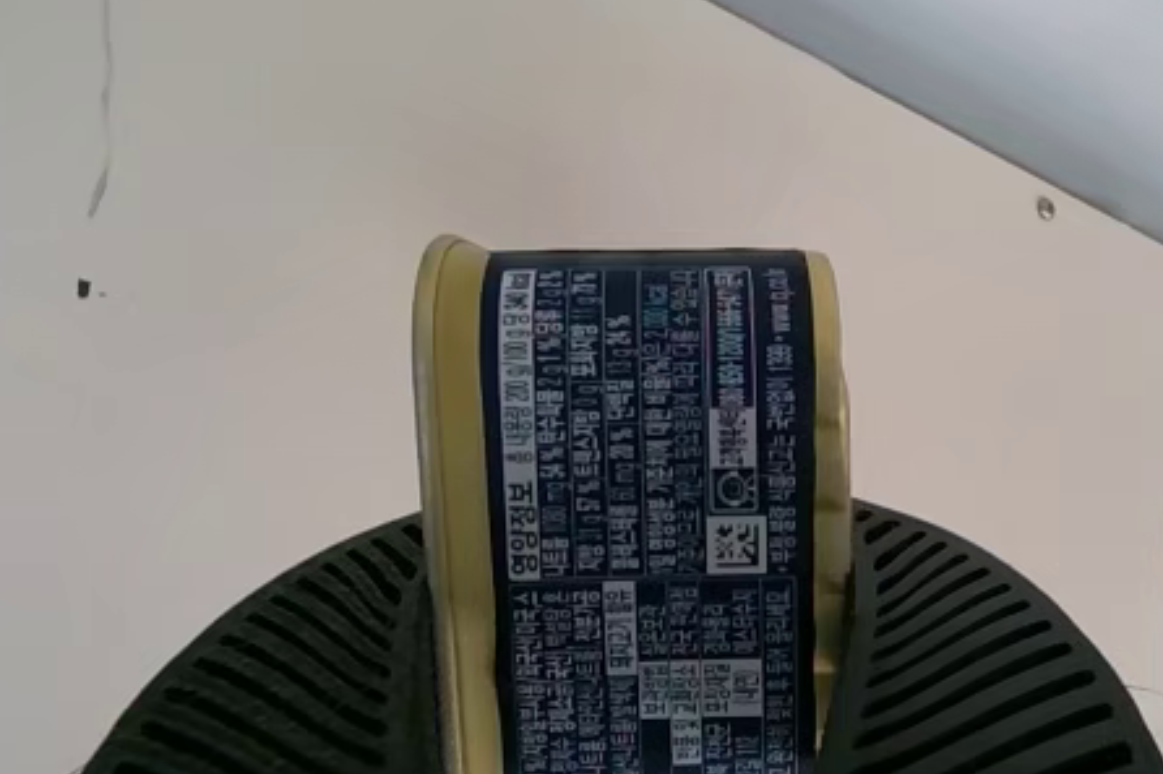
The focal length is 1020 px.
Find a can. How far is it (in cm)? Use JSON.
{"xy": [647, 600], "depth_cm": 11.4}
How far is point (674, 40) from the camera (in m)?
0.498
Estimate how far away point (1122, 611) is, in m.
0.662
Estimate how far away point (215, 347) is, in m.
0.376
